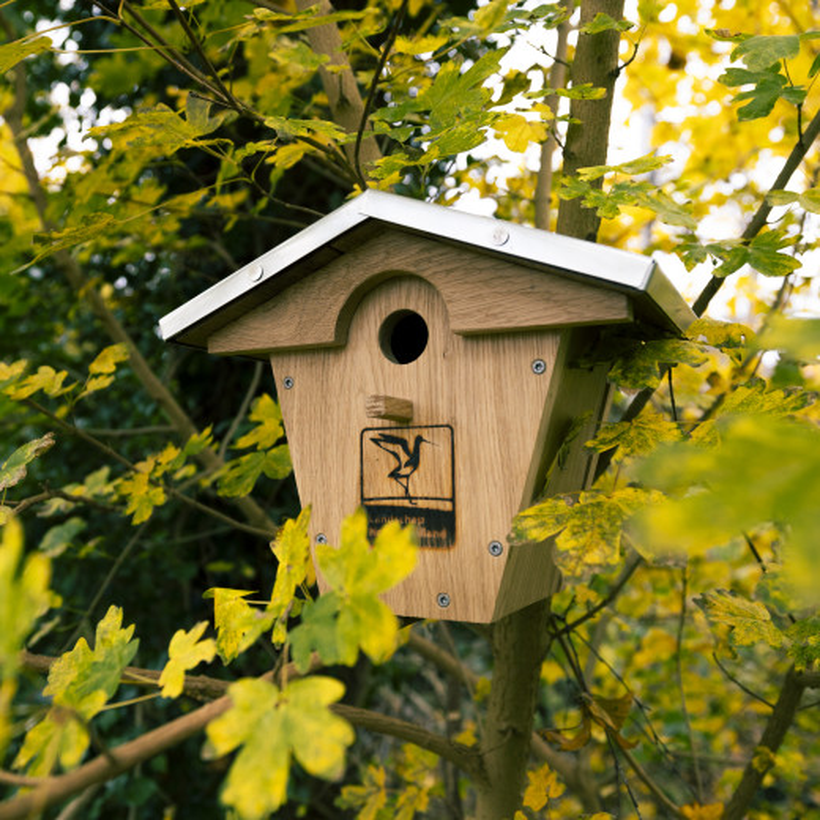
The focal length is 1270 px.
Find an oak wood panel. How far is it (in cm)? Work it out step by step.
Location: (439, 265)
Opposite edges: (208, 338), (622, 294)
Size in pixels = sqrt((622 - 208)**2 + (338 - 294)**2) = 416 px
Physical size ~ 24.4 cm
Distance = focal length * physical size / size in pixels = 1270 * 24.4 / 416 = 74.5 cm
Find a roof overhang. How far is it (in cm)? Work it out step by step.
Location: (439, 229)
Opposite edges: (160, 324), (647, 257)
Size in pixels = sqrt((647 - 160)**2 + (324 - 257)**2) = 492 px
Physical size ~ 28.1 cm
Distance = focal length * physical size / size in pixels = 1270 * 28.1 / 492 = 72.5 cm
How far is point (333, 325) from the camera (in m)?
0.777
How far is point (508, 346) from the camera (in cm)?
73.1
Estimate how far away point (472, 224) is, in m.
0.705
